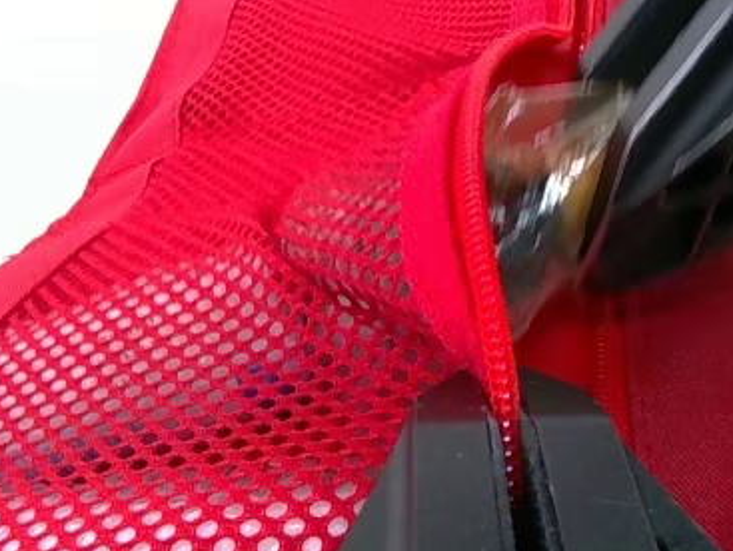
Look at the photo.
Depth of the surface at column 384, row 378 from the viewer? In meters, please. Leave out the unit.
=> 0.112
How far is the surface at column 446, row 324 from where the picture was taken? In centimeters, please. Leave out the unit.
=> 8.8
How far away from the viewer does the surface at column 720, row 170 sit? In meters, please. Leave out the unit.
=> 0.111
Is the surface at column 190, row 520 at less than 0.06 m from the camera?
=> no
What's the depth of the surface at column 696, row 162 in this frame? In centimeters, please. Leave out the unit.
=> 11.0
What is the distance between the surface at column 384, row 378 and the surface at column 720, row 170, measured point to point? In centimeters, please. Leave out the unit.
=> 5.7
